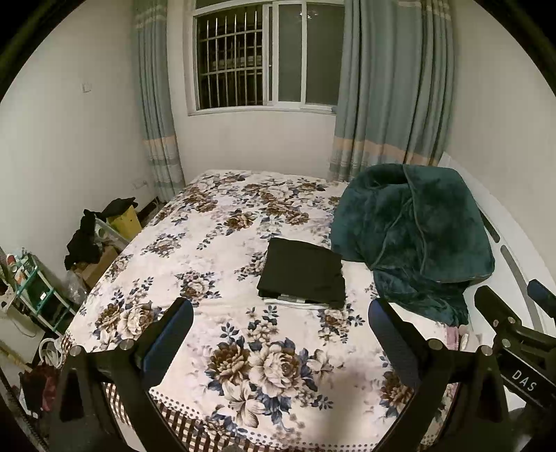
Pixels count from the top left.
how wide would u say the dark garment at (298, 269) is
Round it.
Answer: I'd estimate 30 cm.
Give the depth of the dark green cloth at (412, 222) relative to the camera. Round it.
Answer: That's 87 cm.
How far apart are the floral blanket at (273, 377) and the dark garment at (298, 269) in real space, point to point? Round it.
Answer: About 40 cm.
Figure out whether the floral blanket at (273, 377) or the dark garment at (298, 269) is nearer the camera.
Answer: Going with the floral blanket.
